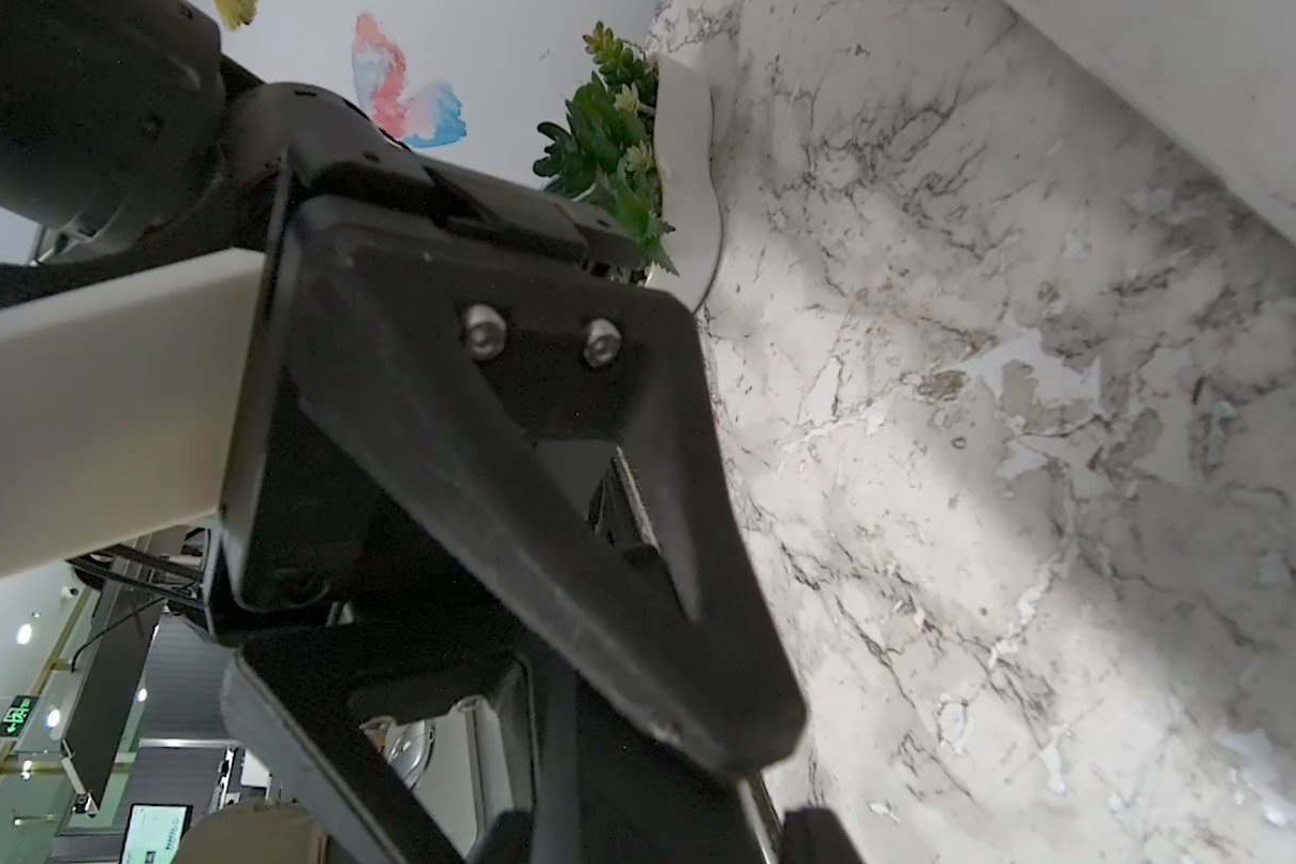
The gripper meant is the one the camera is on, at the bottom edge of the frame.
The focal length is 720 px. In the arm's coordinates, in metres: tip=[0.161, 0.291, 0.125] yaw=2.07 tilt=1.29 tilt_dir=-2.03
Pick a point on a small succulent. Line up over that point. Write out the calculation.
Small succulent: at (594, 161)
Where the gripper would land: (1199, 851)
Error right in the image ≈ -0.174 m
Error up in the image ≈ 0.299 m
Image right, in the arm's axes = (cos(yaw), sin(yaw)) = (cos(2.07), sin(2.07)) = (-0.479, 0.878)
Image up, in the arm's axes = (-sin(yaw), cos(yaw)) = (-0.878, -0.479)
Move = error right × image right + error up × image up = -0.174 × (-0.479, 0.878) + 0.299 × (-0.878, -0.479) = (-0.179, -0.296) m
New position = tip + move = (0.161, 0.291) + (-0.179, -0.296) = (-0.018, -0.005) m
Length of the move = √((-0.179)² + (-0.296)²) = 0.346 m
Lined up already (within 0.02 m)? 0.346 ≥ 0.02, so no
